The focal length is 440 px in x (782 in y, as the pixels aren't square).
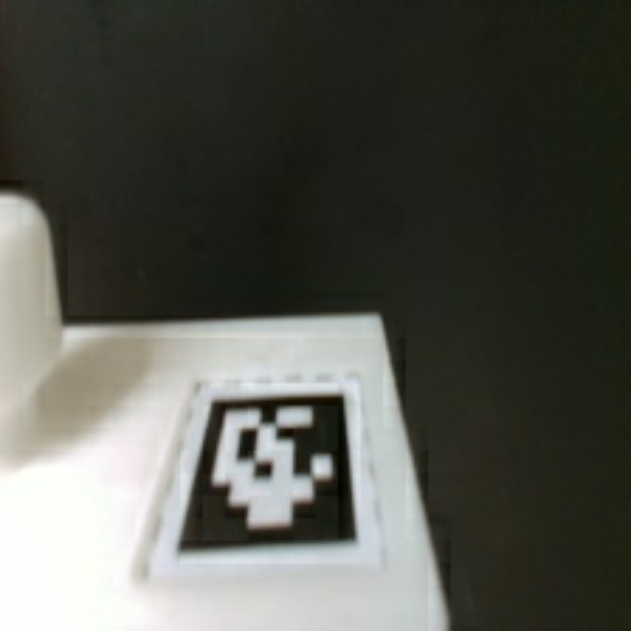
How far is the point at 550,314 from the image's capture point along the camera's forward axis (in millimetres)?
138

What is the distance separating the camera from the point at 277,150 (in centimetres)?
12.5

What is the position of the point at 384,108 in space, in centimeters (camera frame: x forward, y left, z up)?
(12.4, -1.8, 3.2)

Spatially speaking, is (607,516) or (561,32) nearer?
(561,32)

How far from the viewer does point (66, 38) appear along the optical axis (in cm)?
11.8

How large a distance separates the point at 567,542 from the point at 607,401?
0.031 m

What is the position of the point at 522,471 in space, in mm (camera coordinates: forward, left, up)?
(149, -67, -30)

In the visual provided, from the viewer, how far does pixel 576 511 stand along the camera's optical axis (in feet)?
0.500

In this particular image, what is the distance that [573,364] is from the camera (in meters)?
0.141

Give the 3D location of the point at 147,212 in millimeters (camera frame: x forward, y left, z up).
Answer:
(128, 49, 16)

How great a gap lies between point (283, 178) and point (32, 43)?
6.9 centimetres

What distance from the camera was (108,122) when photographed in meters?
0.123

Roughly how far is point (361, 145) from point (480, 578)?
9.6cm

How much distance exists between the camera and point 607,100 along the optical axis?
12.5 cm

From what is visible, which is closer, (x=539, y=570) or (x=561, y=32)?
(x=561, y=32)

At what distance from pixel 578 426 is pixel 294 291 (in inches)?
3.79

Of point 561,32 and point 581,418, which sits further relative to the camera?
point 581,418

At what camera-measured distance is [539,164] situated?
128mm

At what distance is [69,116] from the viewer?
12.2 centimetres

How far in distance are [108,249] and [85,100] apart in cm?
2.4

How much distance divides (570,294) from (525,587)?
6.2 centimetres
